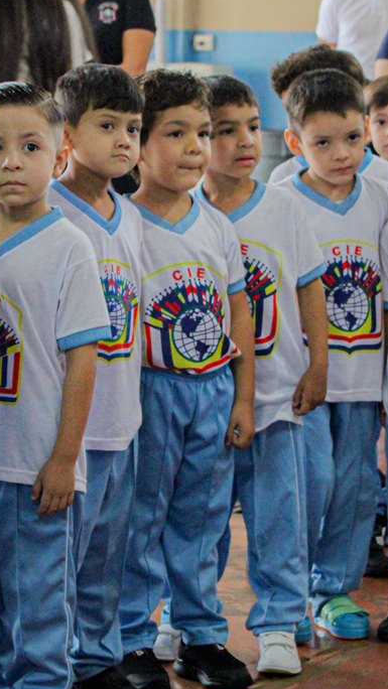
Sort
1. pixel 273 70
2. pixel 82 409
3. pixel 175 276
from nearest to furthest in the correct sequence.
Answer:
pixel 82 409, pixel 175 276, pixel 273 70

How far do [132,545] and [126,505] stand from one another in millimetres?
205

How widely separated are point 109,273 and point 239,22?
6.78 metres

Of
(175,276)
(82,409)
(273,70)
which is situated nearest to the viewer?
(82,409)

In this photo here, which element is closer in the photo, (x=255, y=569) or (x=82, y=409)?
(x=82, y=409)

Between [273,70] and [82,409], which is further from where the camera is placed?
[273,70]

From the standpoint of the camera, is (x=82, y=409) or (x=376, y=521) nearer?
(x=82, y=409)

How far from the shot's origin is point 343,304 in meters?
3.01

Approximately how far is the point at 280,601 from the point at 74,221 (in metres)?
0.94

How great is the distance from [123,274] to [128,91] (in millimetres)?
340

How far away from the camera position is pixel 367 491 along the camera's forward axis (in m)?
3.07

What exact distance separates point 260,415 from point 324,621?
574mm

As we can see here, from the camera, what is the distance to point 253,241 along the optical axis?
111 inches

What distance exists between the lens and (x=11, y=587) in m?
2.26

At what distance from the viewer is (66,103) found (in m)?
2.53

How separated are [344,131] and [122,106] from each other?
0.65 m

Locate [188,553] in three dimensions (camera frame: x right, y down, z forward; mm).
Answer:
(-10, 425, 2731)

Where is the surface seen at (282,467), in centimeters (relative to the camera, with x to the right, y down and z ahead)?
(19, 26, 283)

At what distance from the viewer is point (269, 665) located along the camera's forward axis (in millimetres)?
2733

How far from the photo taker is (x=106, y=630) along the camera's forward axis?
99.6 inches

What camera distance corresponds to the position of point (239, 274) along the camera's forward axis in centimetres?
275

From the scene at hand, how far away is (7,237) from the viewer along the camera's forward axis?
2263mm

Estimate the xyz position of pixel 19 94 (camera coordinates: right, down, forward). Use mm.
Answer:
(-294, -422, 2280)
